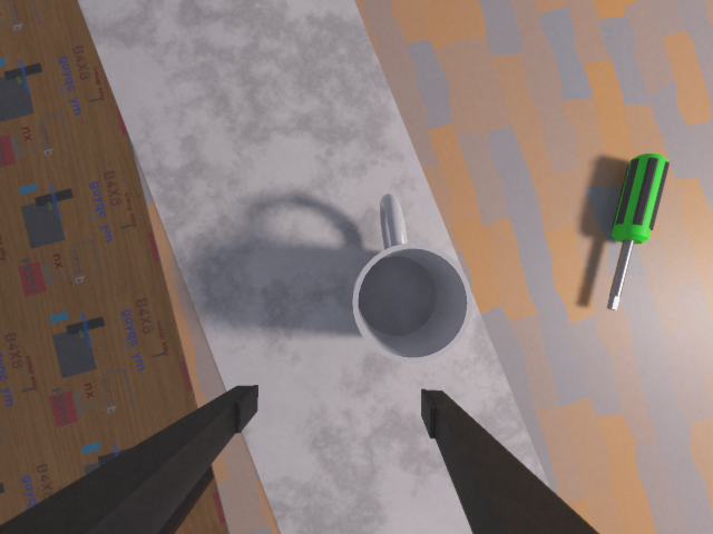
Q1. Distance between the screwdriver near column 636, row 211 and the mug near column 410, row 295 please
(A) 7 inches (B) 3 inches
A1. (A) 7 inches

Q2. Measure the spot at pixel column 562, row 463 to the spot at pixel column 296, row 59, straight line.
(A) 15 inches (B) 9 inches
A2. (A) 15 inches

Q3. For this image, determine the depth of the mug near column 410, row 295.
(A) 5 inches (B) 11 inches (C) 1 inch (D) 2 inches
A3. (B) 11 inches

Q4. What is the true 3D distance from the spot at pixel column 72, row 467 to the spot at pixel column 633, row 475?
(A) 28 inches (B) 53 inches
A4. (B) 53 inches

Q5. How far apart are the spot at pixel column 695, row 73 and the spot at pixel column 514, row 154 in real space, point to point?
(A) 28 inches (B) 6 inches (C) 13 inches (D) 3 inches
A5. (B) 6 inches

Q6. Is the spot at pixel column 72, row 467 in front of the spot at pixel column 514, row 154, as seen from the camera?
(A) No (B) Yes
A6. (A) No

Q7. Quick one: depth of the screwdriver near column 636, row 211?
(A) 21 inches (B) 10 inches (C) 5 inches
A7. (B) 10 inches

